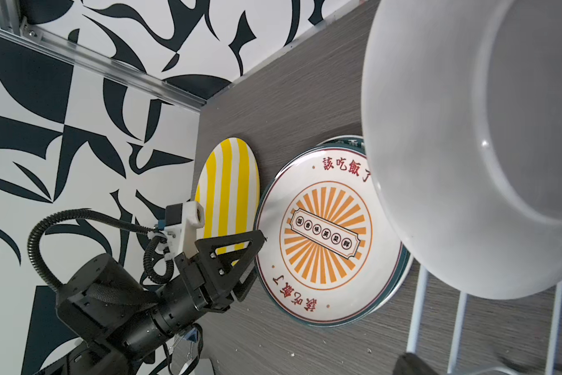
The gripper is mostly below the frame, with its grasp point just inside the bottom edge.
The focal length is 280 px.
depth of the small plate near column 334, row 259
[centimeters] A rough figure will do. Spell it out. Thirty-four centimetres
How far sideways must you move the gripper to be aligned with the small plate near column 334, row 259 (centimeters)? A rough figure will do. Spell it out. Right by eight centimetres
